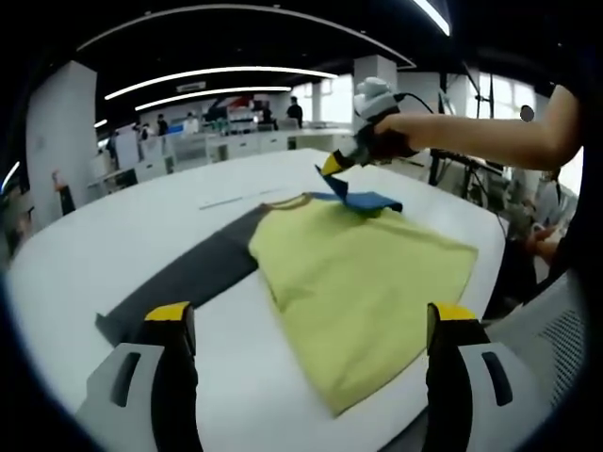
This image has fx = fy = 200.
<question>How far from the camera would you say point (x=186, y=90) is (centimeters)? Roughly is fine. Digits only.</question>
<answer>400</answer>
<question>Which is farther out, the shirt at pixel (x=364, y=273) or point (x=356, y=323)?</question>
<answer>shirt at pixel (x=364, y=273)</answer>
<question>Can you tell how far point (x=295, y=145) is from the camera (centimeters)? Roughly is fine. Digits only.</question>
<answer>291</answer>
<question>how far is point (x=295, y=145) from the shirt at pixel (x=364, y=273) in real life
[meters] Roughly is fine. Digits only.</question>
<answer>2.94</answer>
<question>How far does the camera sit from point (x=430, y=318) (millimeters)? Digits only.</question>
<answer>89</answer>
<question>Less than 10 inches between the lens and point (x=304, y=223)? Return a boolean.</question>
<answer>False</answer>
